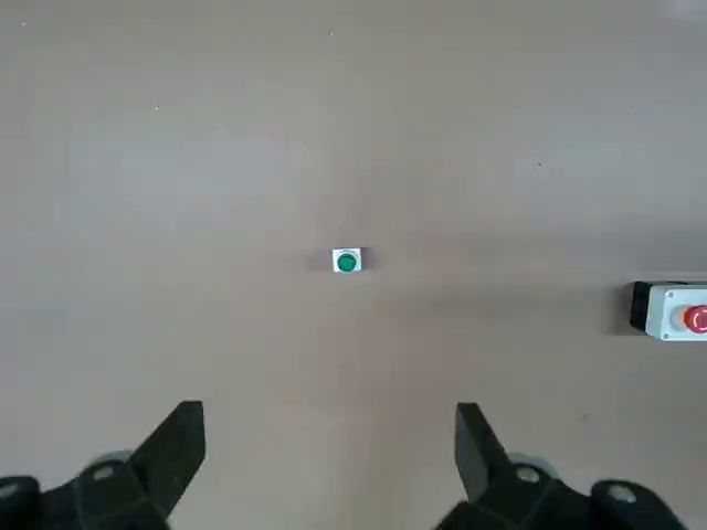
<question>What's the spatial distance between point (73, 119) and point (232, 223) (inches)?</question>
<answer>10.3</answer>
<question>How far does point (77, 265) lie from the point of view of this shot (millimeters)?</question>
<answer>620</answer>
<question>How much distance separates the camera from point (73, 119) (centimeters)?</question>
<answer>59.1</answer>
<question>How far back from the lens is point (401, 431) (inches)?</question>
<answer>26.0</answer>
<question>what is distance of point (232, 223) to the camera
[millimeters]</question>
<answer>612</answer>
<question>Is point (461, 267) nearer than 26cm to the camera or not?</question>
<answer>No.</answer>
